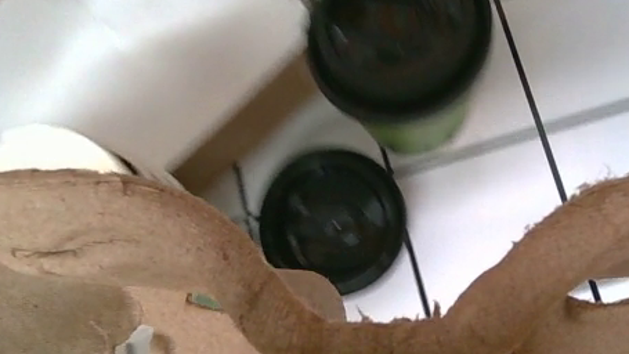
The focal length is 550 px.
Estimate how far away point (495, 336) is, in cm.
6.9
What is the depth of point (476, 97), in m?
0.356
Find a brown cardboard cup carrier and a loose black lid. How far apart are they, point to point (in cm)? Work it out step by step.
Brown cardboard cup carrier: pixel (593, 239), depth ≈ 6.8 cm
Loose black lid: pixel (333, 223), depth ≈ 33.0 cm
Gap in the image plane ≈ 5.7 cm
Depth gap = 33.0 − 6.8 = 26.2 cm
Total distance = √(gap in the image plane² + depth gap²) = √(5.7² + 26.2²) = 26.8 cm
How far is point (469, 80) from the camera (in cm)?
24.4
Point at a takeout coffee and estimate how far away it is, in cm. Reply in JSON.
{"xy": [400, 38], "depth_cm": 24.2}
